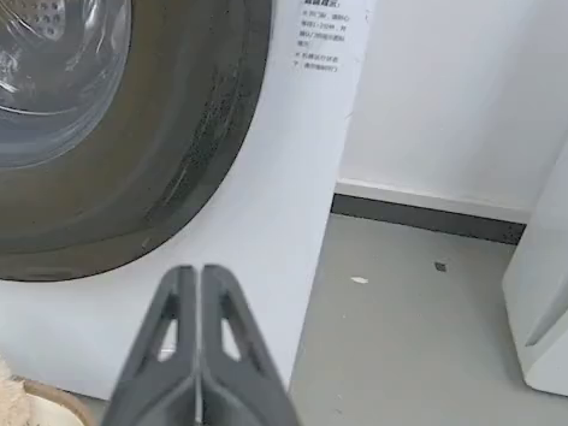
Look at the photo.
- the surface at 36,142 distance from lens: 47.9 centimetres.
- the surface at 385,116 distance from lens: 97.6 centimetres.
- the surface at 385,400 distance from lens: 75.6 centimetres.
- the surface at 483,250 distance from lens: 105.0 centimetres.
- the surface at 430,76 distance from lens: 93.1 centimetres.
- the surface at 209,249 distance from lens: 50.0 centimetres.
